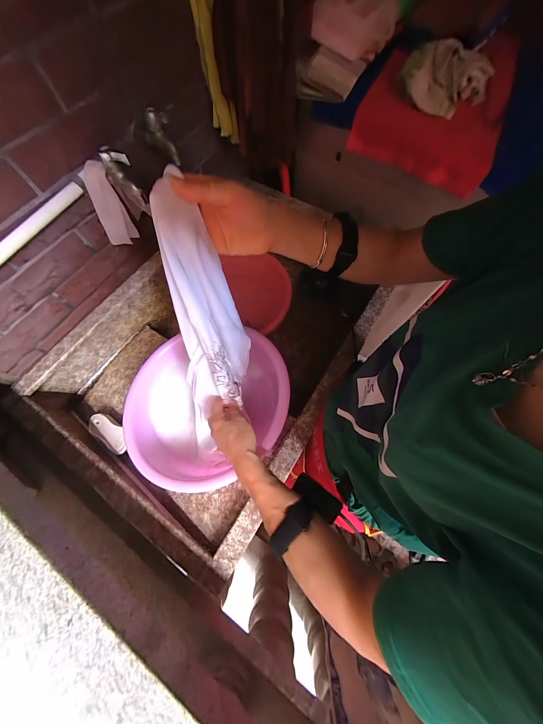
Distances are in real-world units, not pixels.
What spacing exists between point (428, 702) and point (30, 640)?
0.382 m

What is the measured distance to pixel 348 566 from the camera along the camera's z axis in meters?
0.254

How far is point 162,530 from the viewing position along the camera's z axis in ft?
1.396

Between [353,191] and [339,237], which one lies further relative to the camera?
[353,191]

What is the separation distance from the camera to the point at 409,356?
24.7 centimetres

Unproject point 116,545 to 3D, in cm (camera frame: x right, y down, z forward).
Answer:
(-28.6, 33.9, 44.0)

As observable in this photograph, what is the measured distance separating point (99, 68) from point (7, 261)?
396 mm

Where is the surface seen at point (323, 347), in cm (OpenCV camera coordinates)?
(18.0, -4.8, 82.0)

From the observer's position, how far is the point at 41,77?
1.132ft

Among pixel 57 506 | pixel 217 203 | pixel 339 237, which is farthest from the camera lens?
pixel 57 506

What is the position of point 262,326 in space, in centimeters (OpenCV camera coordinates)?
(-3.2, -12.1, 81.7)

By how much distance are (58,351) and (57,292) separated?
0.135 metres

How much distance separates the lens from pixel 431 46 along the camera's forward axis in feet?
1.854

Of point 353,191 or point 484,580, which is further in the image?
point 353,191

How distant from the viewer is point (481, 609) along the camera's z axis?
0.492ft

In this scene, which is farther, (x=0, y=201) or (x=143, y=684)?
(x=0, y=201)

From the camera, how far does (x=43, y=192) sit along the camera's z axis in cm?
40.9

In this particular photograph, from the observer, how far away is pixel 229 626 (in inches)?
16.70

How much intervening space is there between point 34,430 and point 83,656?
0.422 m

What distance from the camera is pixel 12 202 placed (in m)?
0.383

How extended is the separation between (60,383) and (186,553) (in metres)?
0.513

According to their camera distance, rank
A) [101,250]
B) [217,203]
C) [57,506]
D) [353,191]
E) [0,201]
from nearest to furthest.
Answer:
[217,203] < [0,201] < [57,506] < [101,250] < [353,191]

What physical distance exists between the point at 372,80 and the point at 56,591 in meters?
1.136
